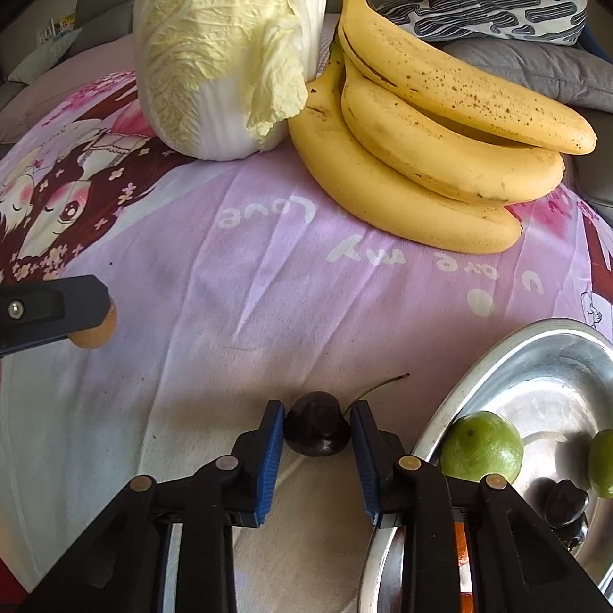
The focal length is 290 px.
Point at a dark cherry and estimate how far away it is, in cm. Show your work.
Position in the image: (317, 432)
Edges: (317, 391), (317, 457)
Size in pixels = 457 − 391 = 66 px
Actual size ≈ 2.8 cm
Depth = focal length × actual size / size in pixels = 290 × 2.8 / 66 = 12.3 cm
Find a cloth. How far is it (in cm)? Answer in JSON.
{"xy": [239, 293], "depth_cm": 14.3}
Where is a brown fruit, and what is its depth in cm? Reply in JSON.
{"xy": [95, 330], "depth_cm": 8.6}
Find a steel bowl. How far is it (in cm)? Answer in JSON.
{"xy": [560, 359], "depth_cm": 12.9}
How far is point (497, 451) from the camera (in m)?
0.089
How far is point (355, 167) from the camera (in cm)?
13.9
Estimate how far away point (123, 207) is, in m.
0.158
